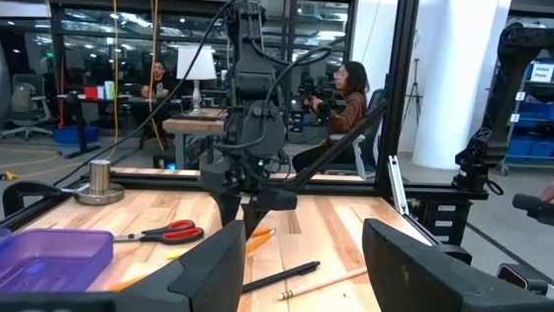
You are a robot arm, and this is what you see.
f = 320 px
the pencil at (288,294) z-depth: 414 millimetres.
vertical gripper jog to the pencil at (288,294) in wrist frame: Down: 227 millimetres.
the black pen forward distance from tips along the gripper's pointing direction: 301 millimetres.
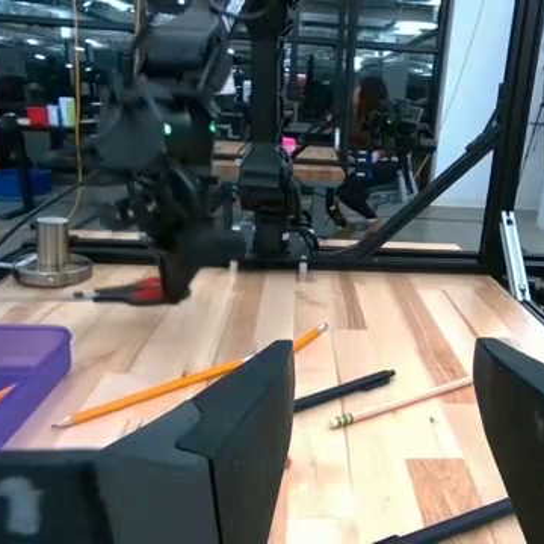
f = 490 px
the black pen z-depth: 474 millimetres.
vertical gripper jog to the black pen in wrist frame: Down: 199 millimetres.
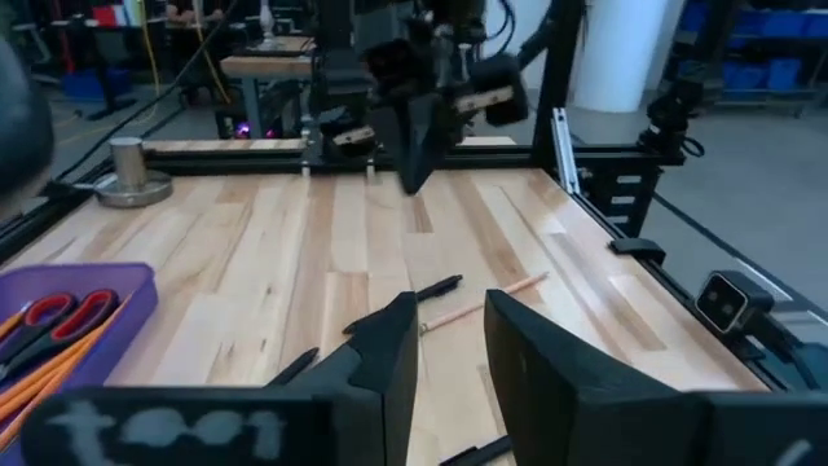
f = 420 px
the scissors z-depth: 370 millimetres.
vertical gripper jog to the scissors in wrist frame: Down: 139 millimetres.
